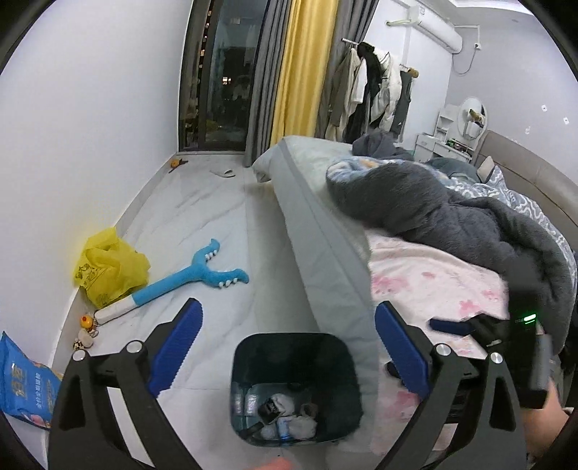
* **the floor at (217, 224) camera distance (meters):** 1.16
* **the bed at (434, 282) or the spot at (302, 79) nearer camera:** bed at (434, 282)
* **measured depth of the blue fork-shaped toy at (195, 275) (meters):** 0.80
* **estimated depth of the dark bin at (296, 389) (meters):** 0.53
* **the yellow plastic bag at (108, 271) depth estimate (meters):** 0.59
* **3D distance between the spot at (256, 152) and the bed at (434, 282) (meters):** 1.84
* **farther one between the spot at (256, 152) and the spot at (259, 212):** spot at (256, 152)
* **deeper object, the spot at (417, 85) vs the spot at (363, 221):** spot at (417, 85)
